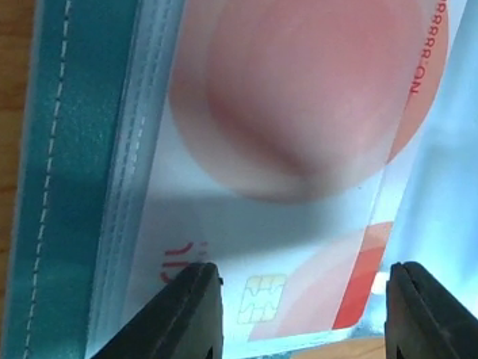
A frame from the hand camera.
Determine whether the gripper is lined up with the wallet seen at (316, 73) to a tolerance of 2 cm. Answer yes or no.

no

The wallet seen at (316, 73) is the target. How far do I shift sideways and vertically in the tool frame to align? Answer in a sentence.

Aligning the claw with the wallet seen at (316, 73) in the tool frame takes 0.2 cm right and 3.8 cm up.

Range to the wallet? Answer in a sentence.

Relative to the camera, the wallet sits at a depth of 9.1 cm.

